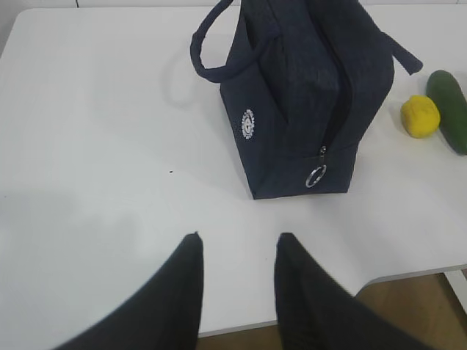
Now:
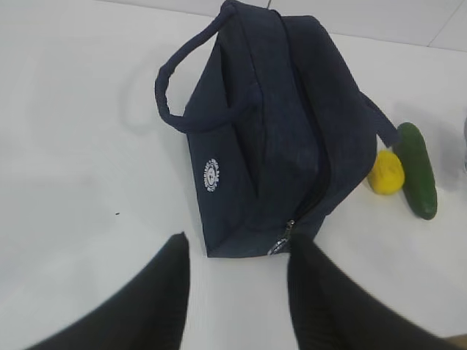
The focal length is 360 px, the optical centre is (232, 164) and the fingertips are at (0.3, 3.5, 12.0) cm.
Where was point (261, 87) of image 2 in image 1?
[278, 22]
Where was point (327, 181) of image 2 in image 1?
[350, 98]
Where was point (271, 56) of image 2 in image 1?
[287, 3]
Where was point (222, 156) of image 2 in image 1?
[254, 101]
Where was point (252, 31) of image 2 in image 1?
out of view
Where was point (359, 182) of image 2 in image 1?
[383, 100]
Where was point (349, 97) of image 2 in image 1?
[362, 26]
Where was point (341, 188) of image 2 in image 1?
[364, 104]
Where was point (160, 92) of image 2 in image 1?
[195, 55]
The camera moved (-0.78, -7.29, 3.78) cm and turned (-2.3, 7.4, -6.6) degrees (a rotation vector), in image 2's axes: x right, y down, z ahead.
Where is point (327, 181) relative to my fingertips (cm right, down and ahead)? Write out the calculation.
Match in image 1: (350, 98)
Lens distortion: small
With the camera's turn undone = (350, 98) rotated by (2.3, -7.4, 6.6) degrees = (308, 97)
Shift in y = 97 - 181 = -84 px
Pixels from centre = 97 - 164 = -67 px
Depth = (focal length * move down - pixels from centre * move ahead) / shift = (360 * (-7.29) - (-67) * 3.78) / (-84) = (-2624.4 - (-253.26)) / (-84) = -2371.14 / (-84) = 28.2 cm
Right of the camera = (x - centre x) * depth / focal length = (327 - 232) * 28.2 / 360 = 7.4 cm
Down from the camera = (y - centre y) * depth / focal length = (181 - 164) * 28.2 / 360 = 1.3 cm
Offset = (right, down, depth) - fingertips = (7.4, 1.3, 28.2) - (0.3, 3.5, 12.0) = (7.1, -2.2, 16.2) cm
Between the fingers? no
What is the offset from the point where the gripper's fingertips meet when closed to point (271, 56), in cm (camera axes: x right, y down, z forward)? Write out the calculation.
Match in image 1: (287, 3)
Lens distortion: small
With the camera's turn undone = (287, 3) rotated by (2.3, -7.4, 6.6) degrees = (260, -7)
Shift in y = -7 - 56 = -63 px
Pixels from centre = -7 - 164 = -171 px
Depth = (focal length * move down - pixels from centre * move ahead) / shift = (360 * (-7.29) - (-171) * 3.78) / (-63) = (-2624.4 - (-646.38)) / (-63) = -1978.02 / (-63) = 31.4 cm
Right of the camera = (x - centre x) * depth / focal length = (271 - 232) * 31.4 / 360 = 3.4 cm
Down from the camera = (y - centre y) * depth / focal length = (56 - 164) * 31.4 / 360 = -9.4 cm
Offset = (right, down, depth) - fingertips = (3.4, -9.4, 31.4) - (0.3, 3.5, 12.0) = (3.1, -12.9, 19.4) cm
Between the fingers? no
